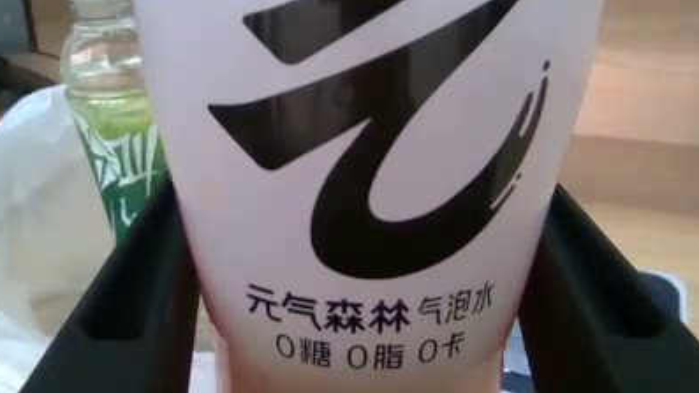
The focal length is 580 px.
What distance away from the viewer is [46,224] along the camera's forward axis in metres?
0.39

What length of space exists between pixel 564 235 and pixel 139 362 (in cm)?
7.1

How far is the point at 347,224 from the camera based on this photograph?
2.89 inches

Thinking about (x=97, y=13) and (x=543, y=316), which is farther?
(x=97, y=13)

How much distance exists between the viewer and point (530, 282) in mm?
103

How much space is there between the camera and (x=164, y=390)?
76mm

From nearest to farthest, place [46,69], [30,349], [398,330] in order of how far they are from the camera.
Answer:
[398,330]
[30,349]
[46,69]

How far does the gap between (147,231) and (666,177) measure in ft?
1.75

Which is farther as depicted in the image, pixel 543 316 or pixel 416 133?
pixel 543 316

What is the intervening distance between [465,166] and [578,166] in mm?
516

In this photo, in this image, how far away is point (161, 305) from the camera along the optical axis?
83 millimetres

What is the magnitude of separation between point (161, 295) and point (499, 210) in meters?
0.05

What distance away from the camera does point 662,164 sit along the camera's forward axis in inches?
21.51

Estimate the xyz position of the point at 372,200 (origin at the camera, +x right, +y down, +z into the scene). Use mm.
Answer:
(3, 1, 72)

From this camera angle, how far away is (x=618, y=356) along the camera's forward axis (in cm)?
7.7

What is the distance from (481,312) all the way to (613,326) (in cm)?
1.9

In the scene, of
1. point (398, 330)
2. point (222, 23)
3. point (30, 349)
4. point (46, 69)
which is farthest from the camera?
point (46, 69)

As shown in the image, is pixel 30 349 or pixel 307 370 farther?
pixel 30 349

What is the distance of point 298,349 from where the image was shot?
87 mm

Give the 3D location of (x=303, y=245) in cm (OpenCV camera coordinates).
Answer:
(-0.6, 0.7, 7.6)

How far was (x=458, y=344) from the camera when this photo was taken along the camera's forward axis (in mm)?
89

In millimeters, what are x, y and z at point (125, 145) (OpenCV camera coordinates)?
(-125, -28, 312)

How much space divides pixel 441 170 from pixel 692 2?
1.759 ft
